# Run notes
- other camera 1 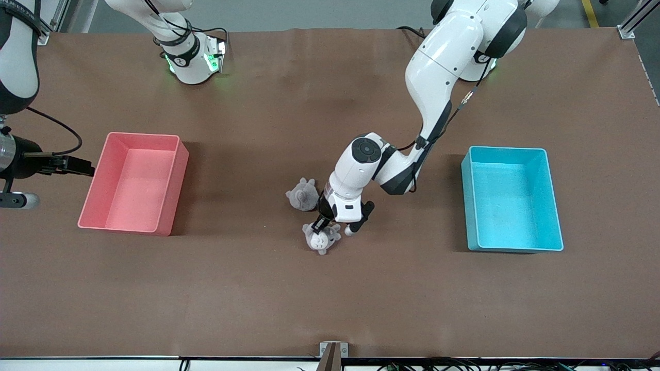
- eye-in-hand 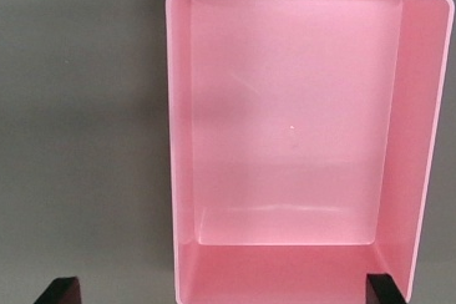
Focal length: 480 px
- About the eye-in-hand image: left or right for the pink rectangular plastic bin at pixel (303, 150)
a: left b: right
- b
